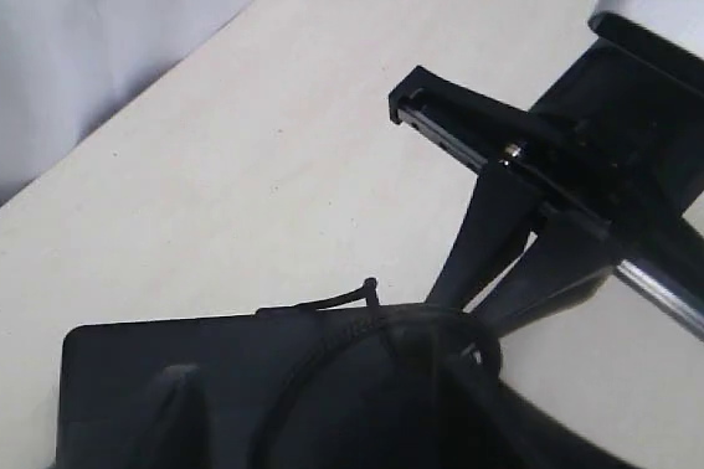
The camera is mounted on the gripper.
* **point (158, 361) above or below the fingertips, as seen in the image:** above
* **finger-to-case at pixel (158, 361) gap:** 27.0 cm
